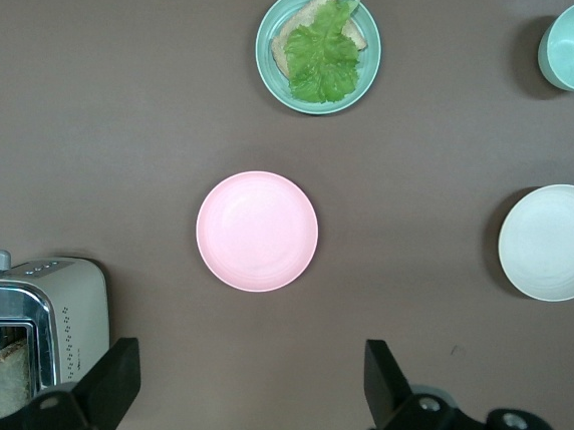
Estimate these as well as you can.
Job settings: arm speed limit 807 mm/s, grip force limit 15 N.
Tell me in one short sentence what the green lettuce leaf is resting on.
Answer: The lettuce is on a slice of bread.
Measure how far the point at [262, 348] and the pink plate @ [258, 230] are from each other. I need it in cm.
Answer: 20.4 cm
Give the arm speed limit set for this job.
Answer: 807 mm/s
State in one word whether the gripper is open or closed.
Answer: Open
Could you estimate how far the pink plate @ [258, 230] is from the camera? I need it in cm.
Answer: 63.8 cm
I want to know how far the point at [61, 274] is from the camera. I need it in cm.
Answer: 53.0 cm
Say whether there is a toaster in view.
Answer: Yes, there is.
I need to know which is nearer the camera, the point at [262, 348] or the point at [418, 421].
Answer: the point at [418, 421]
